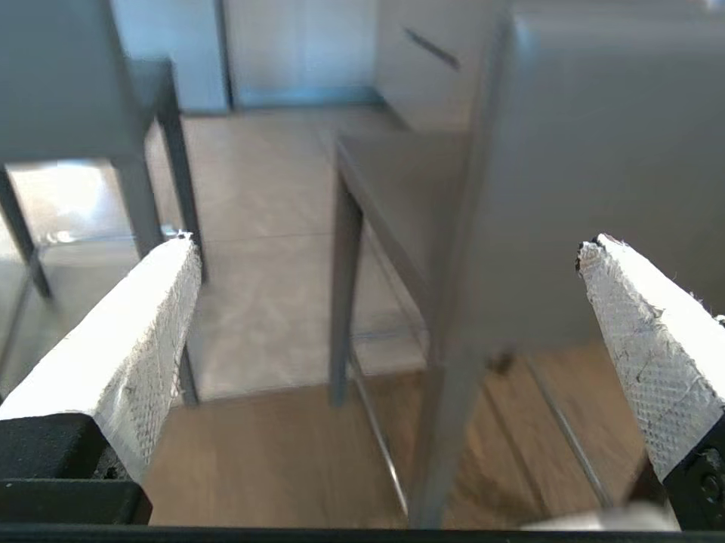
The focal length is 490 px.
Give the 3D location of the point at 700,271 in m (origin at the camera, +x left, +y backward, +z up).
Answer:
(-0.274, -0.402, 0.000)

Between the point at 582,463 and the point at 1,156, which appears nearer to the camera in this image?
the point at 1,156

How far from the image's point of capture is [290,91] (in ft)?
7.908

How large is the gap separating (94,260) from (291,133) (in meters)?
1.060

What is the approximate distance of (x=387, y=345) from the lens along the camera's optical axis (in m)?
1.151

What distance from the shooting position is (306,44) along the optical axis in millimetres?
2296

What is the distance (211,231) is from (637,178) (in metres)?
1.331

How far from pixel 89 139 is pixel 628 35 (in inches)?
24.41

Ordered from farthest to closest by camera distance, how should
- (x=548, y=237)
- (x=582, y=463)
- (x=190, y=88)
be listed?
1. (x=190, y=88)
2. (x=582, y=463)
3. (x=548, y=237)

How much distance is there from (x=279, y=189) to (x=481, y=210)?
4.800 feet

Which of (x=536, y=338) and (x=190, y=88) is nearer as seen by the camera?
(x=536, y=338)

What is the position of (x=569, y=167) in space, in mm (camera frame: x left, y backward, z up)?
(-129, -311, 65)

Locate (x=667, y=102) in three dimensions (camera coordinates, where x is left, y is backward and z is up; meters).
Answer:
(-0.184, -0.299, 0.102)

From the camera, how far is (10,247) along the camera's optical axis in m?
1.370

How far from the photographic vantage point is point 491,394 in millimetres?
1054

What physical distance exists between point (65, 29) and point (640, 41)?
58.6cm

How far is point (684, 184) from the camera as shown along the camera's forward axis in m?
0.341

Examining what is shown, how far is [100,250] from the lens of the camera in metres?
1.381

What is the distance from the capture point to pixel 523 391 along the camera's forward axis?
106.1cm

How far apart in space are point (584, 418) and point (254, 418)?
674 millimetres

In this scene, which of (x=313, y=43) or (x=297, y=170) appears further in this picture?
(x=313, y=43)

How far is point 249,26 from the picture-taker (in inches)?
86.47

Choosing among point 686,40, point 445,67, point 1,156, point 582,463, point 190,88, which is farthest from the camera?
point 190,88
